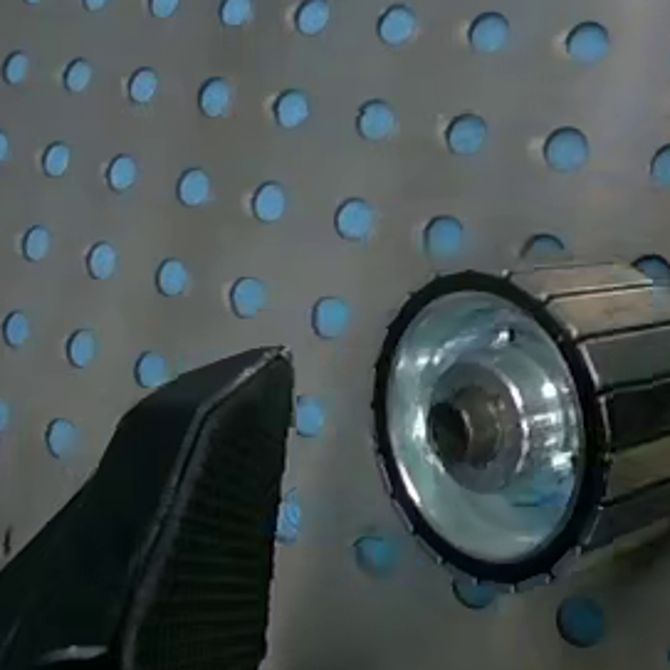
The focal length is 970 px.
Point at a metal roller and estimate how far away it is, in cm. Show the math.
Pixel: (540, 396)
Opposite edges: (534, 270), (553, 574)
Apparent span = √((553 - 534)² + (574 - 270)²) = 305 px
True span ≈ 3.2 cm
Distance from the camera = focal length × true span / apparent span = 970 × 3.2 / 305 = 10.2 cm
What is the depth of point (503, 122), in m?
0.139
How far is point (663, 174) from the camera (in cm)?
12.7
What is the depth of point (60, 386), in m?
0.168
